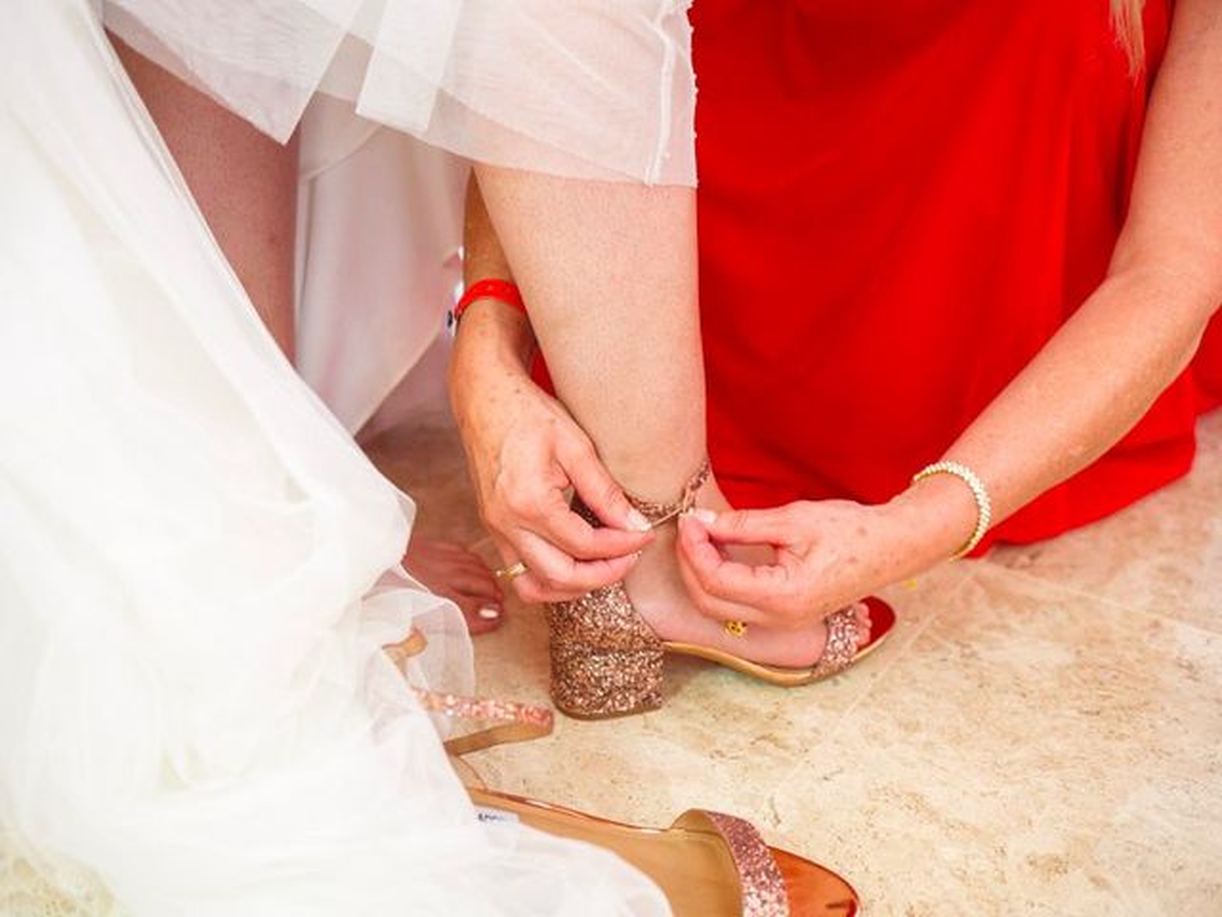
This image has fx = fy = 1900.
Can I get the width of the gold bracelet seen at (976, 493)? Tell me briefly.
I'd put it at 0.2ft.

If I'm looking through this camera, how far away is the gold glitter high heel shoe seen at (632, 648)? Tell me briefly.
Roughly 4.2ft from the viewpoint.

